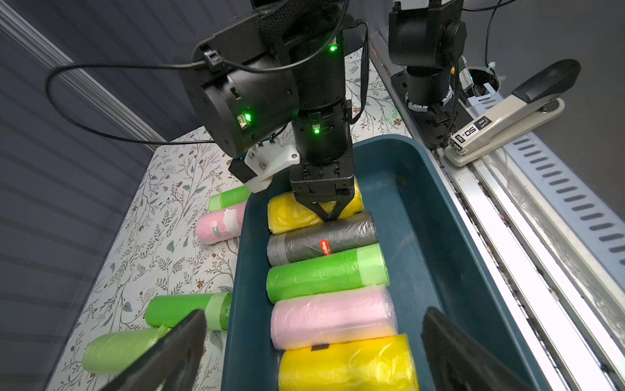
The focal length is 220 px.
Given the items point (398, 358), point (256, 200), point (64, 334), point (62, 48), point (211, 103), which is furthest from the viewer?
point (62, 48)

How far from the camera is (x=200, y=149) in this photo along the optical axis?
0.608 m

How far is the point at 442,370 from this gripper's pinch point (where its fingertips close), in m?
0.052

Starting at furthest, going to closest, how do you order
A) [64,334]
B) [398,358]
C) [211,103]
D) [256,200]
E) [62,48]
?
[62,48], [64,334], [256,200], [398,358], [211,103]

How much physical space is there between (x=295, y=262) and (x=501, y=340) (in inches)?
8.16

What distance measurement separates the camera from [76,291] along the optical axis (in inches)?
18.72

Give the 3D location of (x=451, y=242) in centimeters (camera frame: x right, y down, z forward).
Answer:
(13.7, 4.4, 21.7)

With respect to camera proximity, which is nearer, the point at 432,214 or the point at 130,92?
the point at 432,214

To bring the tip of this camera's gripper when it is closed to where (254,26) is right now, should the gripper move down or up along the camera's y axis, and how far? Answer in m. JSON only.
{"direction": "up", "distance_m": 0.143}

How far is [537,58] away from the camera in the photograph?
0.344 metres

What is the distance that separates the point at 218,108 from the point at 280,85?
0.043 metres

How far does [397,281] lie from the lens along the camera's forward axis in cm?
25.7

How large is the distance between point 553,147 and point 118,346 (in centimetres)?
62.7

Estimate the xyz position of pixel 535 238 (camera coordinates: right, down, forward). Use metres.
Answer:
(0.238, 0.044, 0.233)

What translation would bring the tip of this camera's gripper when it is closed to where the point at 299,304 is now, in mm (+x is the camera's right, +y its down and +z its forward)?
(-14, 62, 145)

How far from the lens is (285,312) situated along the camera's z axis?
24.0cm

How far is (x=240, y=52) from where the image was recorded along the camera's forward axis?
0.130 m

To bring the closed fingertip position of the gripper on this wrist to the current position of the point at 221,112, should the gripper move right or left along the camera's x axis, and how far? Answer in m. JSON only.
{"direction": "left", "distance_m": 0.053}

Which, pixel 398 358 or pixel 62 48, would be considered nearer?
pixel 398 358

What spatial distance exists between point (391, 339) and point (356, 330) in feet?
0.104

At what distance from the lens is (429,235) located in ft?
0.851

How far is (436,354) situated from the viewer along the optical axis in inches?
3.33

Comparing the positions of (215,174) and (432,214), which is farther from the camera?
(215,174)

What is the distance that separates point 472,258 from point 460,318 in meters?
0.070

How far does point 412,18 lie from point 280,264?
33.8 cm

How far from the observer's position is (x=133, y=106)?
658 millimetres

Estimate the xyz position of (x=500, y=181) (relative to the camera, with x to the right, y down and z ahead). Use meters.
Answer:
(0.236, -0.015, 0.274)
